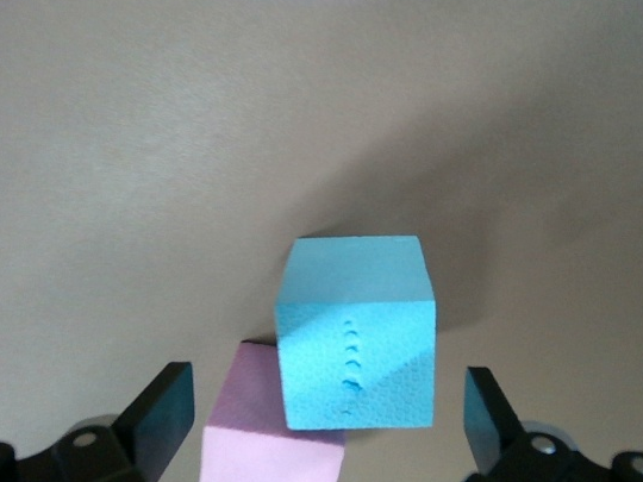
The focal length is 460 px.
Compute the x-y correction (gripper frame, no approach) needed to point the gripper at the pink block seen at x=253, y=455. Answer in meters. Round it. Left by 0.03 m; down by 0.04 m.
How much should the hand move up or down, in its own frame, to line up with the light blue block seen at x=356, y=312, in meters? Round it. Up by 0.03 m.
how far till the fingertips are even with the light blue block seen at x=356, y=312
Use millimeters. Around 5 mm.
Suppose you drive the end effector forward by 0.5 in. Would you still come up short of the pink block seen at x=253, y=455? Yes.
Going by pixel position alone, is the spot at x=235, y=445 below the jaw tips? Yes.
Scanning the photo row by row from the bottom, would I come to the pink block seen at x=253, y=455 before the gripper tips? Yes.
